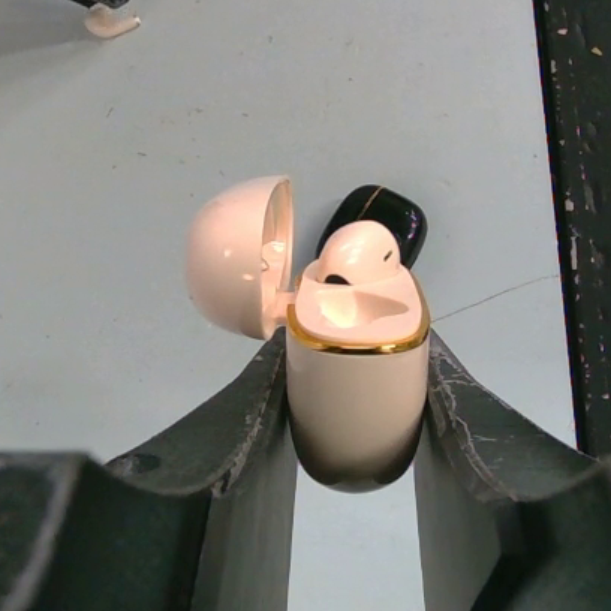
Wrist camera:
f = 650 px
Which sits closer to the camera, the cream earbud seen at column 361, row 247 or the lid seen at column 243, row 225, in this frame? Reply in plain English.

The lid is nearer.

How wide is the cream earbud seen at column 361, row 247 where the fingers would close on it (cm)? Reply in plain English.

About 1.5 centimetres.

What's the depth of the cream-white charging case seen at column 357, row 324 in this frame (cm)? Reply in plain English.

I'd estimate 10.2 centimetres.

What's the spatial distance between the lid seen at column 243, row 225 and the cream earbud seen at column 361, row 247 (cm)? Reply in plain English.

Looks like 3.2 centimetres.

